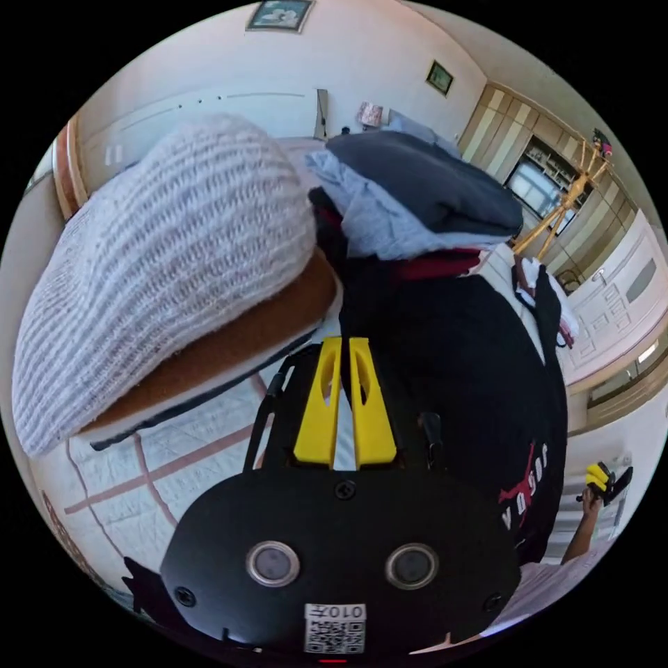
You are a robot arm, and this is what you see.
How far from pixel (203, 429) is pixel (296, 463), in inches?

7.1

how far away is pixel (401, 300) from the camera in this shot
I need it in inches.

10.8

Is pixel (296, 463) nearer to the camera than pixel (460, 412), or the other way round?

pixel (296, 463)

Where along the depth axis is pixel (280, 298), counting from the camera, in inches?

6.2

Checking: how far is pixel (203, 429) from my camera right now, in inches?

6.8

What's the distance from my viewpoint to pixel (426, 270), in inches?

11.0

